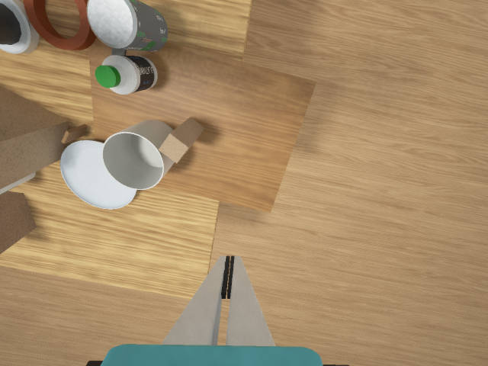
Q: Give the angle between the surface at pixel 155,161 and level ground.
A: 0 deg
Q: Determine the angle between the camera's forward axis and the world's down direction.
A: 28 deg
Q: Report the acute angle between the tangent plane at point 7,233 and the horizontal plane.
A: 90 deg
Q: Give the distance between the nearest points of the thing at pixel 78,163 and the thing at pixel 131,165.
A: 16 millimeters
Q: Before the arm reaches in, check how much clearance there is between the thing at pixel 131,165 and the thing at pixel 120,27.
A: 121 millimeters
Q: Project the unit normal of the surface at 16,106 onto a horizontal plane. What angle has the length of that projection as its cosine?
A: 0 deg
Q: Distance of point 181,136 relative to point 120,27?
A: 160 millimeters
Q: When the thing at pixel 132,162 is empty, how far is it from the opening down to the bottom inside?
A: 98 millimeters
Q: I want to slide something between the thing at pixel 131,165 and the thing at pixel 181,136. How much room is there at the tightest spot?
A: 12 millimeters
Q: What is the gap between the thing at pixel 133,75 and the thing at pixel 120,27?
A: 12 millimeters
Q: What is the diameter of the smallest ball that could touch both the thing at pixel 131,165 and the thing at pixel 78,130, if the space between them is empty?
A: 91 millimeters
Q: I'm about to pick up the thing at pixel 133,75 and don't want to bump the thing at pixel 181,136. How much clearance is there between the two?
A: 87 millimeters
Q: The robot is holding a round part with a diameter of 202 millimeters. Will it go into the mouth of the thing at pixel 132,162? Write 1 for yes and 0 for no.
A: 0
